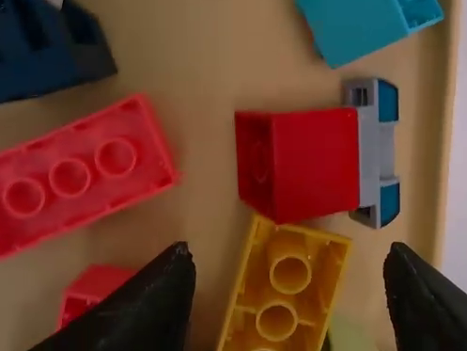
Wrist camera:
fingertip-to-yellow brick at <289, 272> displacement (centimetres; positive means right and down and forward): [0.1, 2.0, 1.6]
